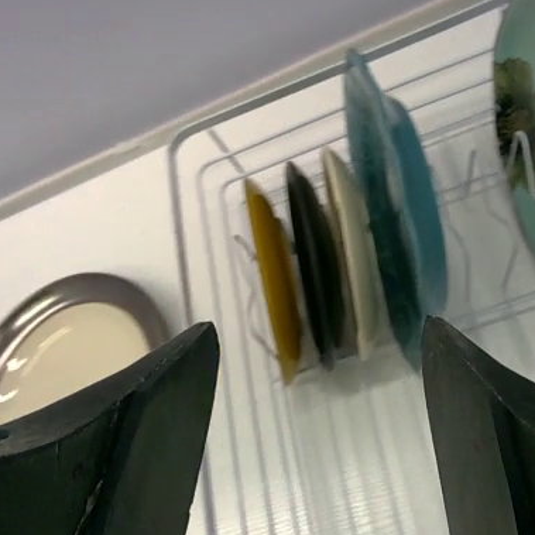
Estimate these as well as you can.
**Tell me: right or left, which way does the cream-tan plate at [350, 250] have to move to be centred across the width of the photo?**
left

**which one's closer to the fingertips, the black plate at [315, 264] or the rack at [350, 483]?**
the black plate

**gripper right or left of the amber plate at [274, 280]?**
right

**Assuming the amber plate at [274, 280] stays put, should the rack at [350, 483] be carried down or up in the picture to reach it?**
up

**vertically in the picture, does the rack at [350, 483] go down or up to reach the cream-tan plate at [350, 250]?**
up

